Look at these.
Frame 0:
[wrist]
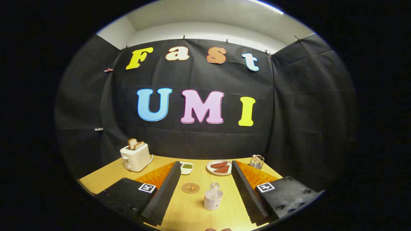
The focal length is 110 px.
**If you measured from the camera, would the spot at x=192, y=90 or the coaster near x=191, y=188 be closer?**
The coaster near x=191, y=188

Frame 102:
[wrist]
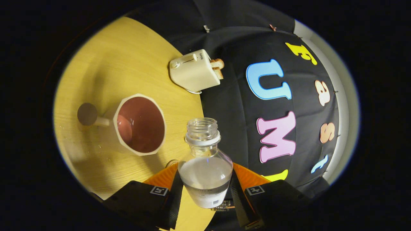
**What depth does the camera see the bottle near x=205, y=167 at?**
0.094 m

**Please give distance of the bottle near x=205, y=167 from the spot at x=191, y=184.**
0.029 m

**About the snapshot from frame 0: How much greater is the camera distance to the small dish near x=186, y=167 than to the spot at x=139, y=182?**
0.566 m

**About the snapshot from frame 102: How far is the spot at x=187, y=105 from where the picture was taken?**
0.476 m

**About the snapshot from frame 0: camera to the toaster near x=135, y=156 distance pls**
0.473 m

